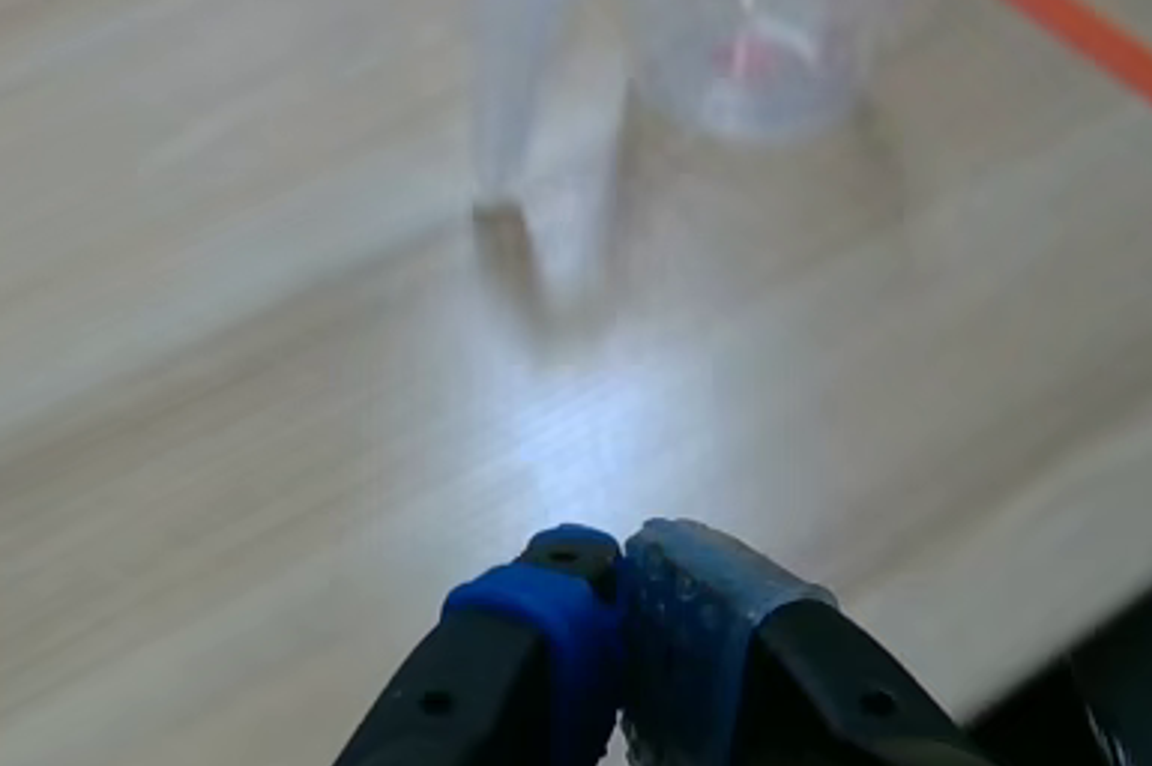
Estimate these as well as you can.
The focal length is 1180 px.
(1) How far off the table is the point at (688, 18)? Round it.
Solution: Approx. 5 cm.
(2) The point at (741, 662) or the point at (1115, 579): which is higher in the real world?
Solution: The point at (741, 662).
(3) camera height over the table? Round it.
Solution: Approx. 25 cm.
